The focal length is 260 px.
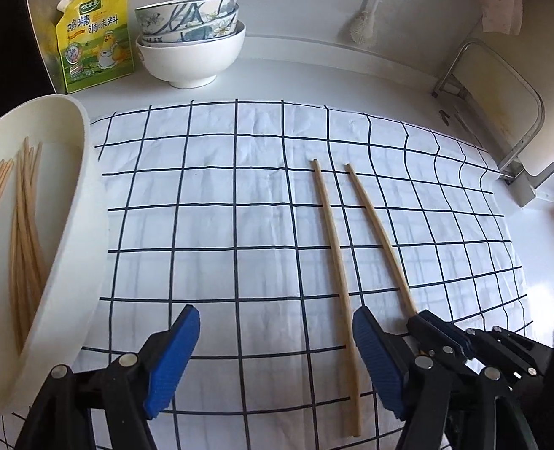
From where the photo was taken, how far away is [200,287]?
0.172m

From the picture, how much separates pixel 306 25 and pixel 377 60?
136mm

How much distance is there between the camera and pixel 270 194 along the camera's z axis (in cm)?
21.9

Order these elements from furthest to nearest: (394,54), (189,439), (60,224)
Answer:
(394,54), (60,224), (189,439)

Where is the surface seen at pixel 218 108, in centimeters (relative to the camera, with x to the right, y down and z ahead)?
(-5.9, -12.0, 24.3)

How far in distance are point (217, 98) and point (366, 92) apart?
0.731 ft

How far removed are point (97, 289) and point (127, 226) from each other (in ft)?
0.206

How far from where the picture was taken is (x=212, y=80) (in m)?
0.301

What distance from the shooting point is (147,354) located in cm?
7.5

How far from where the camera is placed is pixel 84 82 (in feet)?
0.900

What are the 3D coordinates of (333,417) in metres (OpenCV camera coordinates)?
(0.040, 0.132, 0.139)

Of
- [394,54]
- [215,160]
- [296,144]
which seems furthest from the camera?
[394,54]

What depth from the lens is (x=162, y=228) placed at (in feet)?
0.621

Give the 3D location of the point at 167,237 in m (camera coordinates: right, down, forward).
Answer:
(-0.085, 0.009, 0.187)

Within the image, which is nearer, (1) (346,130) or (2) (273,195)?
(2) (273,195)

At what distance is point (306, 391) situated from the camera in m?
0.147

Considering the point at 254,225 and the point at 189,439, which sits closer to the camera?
the point at 189,439

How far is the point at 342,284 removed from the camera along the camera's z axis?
0.608ft

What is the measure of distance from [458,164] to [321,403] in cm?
31.5

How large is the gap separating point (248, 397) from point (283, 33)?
17.77 inches

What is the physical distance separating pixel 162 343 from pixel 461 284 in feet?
0.847

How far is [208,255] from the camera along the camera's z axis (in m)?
0.184

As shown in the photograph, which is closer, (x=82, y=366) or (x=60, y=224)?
(x=82, y=366)
